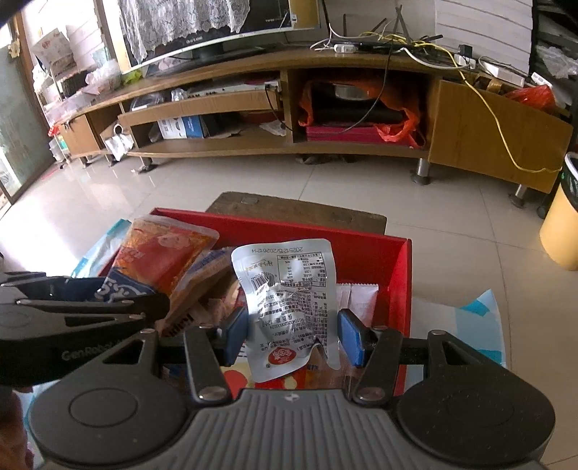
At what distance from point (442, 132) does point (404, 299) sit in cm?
59.1

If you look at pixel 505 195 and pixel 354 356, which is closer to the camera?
pixel 354 356

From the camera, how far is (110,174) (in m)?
1.14

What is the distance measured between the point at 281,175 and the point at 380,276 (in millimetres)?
683

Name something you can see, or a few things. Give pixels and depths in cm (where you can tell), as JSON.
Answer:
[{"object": "shiny silver packet", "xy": [289, 303], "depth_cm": 13.6}, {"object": "window", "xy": [18, 119]}]

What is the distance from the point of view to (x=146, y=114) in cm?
77.8

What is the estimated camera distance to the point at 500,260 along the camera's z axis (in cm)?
55.4

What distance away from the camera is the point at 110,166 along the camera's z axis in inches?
47.53

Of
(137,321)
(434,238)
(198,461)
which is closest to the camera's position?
(198,461)

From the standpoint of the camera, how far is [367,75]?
611 millimetres

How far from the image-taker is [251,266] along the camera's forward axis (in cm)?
15.2

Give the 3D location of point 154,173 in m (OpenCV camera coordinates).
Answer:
(-0.593, -0.342, 1.029)

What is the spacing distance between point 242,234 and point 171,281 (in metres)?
0.10

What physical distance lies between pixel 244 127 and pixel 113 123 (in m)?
0.75

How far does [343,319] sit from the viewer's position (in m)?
0.12

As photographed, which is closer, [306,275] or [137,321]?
[137,321]

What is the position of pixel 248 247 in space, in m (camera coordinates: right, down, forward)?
(-0.025, -0.003, 0.158)

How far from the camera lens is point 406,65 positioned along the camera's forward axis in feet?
1.62
